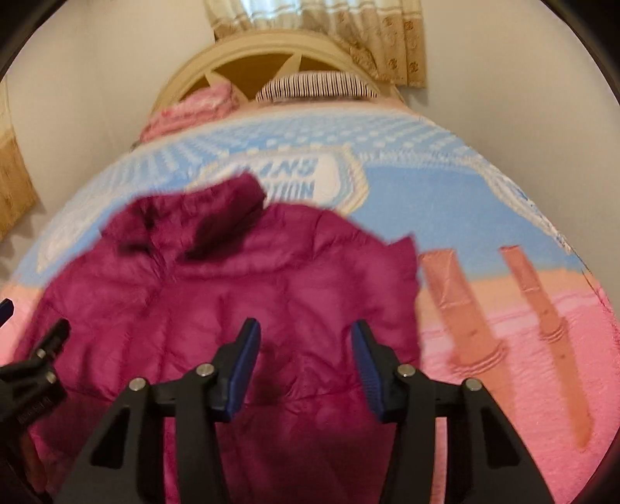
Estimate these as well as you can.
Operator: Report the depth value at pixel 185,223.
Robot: ~26.7 cm.
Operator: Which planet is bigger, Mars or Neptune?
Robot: Neptune
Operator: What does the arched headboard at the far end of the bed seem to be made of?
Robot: Probably wood
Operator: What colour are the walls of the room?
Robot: The walls are an off-white or pale grey.
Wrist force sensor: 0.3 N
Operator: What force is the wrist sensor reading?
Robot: The wrist sensor is reading 0.3 N.
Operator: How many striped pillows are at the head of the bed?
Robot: Just one
